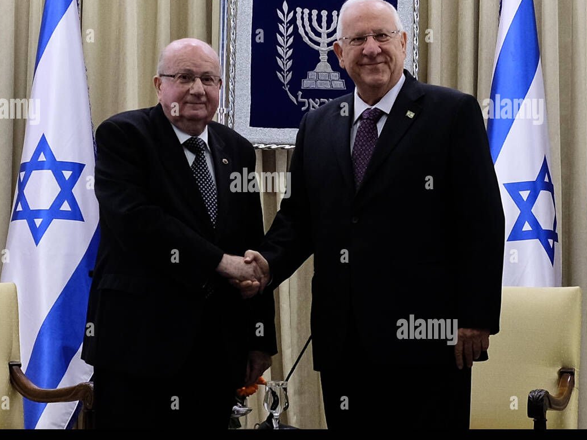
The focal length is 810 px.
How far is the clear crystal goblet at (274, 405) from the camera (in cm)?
311.7
